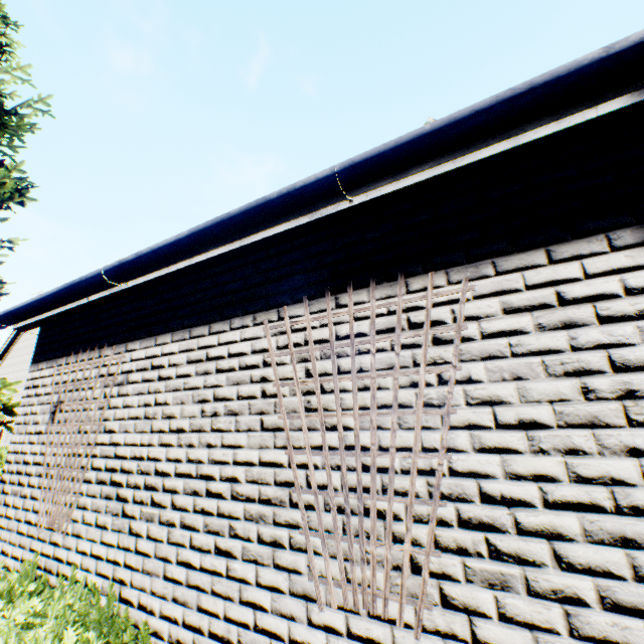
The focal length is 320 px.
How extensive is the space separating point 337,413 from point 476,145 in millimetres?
1753

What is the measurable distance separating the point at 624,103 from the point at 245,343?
2.69 m

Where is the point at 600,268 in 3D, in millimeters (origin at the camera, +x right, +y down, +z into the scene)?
(1380, -267, 1598)

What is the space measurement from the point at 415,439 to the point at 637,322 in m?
1.18

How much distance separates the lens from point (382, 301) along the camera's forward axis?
84.0 inches

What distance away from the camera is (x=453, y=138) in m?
1.76

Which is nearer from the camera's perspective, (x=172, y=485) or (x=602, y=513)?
(x=602, y=513)

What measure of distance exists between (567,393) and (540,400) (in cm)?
11

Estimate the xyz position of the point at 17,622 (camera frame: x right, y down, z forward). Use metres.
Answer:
(-2.17, 2.14, 2.30)

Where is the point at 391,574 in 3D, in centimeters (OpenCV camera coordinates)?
(37, 133, 170)

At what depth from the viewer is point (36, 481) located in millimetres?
3686

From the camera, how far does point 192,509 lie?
8.09 feet

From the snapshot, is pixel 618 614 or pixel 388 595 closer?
pixel 618 614

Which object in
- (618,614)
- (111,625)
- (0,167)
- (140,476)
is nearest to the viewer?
(618,614)

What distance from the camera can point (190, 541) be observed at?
2396 mm

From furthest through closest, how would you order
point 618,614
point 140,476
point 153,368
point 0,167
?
point 0,167, point 153,368, point 140,476, point 618,614

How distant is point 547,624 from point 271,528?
1.49 meters

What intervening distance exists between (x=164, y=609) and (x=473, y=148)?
3.71 metres

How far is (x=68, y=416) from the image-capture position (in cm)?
366

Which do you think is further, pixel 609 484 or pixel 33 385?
pixel 33 385

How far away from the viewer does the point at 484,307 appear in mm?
1814

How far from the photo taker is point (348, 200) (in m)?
2.28

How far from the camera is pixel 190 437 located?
2.67 meters
